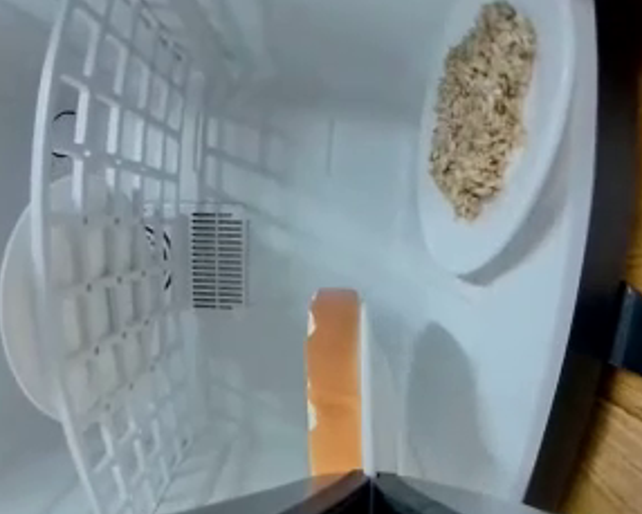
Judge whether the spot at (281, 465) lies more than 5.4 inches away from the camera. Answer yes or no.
Yes.
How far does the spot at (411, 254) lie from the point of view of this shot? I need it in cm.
It's 28.7 centimeters away.
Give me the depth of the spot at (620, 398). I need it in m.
Roughly 0.106 meters.
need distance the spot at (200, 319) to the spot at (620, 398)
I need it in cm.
My estimate is 32.0 centimeters.
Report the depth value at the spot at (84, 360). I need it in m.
The depth is 0.163 meters.
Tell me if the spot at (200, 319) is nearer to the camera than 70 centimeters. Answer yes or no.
Yes.
